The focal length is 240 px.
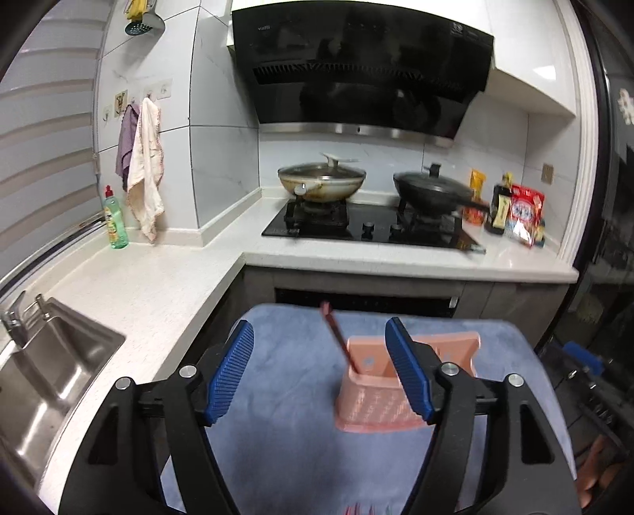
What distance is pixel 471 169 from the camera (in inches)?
39.85

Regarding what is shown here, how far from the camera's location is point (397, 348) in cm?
9.9

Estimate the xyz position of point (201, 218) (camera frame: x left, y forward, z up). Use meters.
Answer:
(0.347, 0.667, 0.115)

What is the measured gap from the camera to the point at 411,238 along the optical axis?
2.517 ft

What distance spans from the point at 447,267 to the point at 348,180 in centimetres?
41.3

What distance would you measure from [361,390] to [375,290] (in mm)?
471

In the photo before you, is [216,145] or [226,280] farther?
[216,145]

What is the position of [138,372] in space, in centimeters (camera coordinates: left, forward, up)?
(28.8, 27.8, -18.5)

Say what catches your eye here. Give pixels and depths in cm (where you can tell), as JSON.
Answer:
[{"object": "blue mat", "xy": [285, 356], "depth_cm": 41.9}, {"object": "green soap bottle", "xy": [115, 222], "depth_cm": 61.6}, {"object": "pink slotted utensil holder", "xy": [377, 396], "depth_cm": 24.2}, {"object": "white L-shaped counter", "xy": [167, 285], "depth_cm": 49.6}, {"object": "sink", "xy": [52, 380]}]

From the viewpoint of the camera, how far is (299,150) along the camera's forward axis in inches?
42.23

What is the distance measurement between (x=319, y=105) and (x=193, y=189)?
62.3cm

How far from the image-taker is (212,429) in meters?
0.273

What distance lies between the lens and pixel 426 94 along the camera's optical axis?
738 millimetres

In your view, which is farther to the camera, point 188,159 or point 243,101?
point 243,101

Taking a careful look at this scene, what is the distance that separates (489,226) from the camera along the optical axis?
87.5 centimetres

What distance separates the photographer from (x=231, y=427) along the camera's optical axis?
11.12 inches

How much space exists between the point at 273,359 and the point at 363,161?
0.963 m

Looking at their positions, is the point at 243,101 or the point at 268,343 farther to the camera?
the point at 243,101
